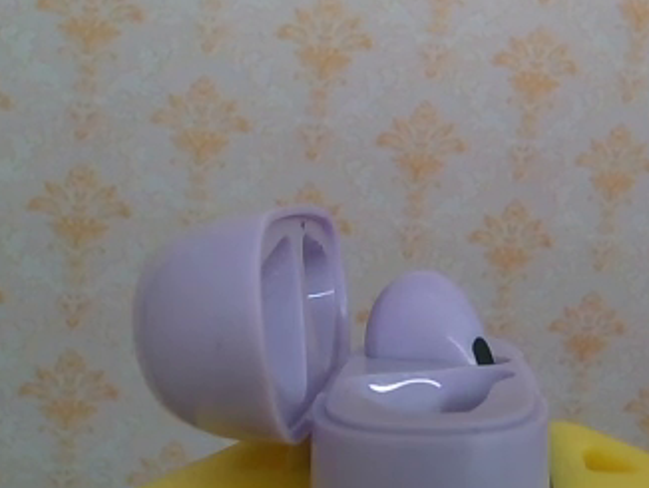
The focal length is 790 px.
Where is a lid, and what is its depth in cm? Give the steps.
Location: (243, 333)
Opposite edges: (231, 219), (251, 438)
Apparent span = √((251 − 231)² + (438 − 219)²) = 220 px
Actual span ≈ 2.0 cm
Distance from the camera = focal length × actual span ÷ apparent span = 790 × 2.0 ÷ 220 = 7.2 cm
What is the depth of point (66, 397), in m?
0.512
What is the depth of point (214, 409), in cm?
6.9
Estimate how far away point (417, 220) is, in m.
0.539
